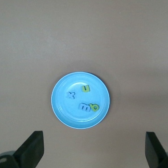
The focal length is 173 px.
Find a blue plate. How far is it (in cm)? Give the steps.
Position in the image: (63, 106)
Edges: (51, 100), (110, 100)
Size in the image = 110 - 51 = 59 px
Actual size ~ 20.2 cm
Distance = focal length * actual size / size in the image = 173 * 20.2 / 59 = 59.2 cm
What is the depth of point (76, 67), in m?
0.604
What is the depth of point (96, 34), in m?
0.593
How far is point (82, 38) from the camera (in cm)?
59.3
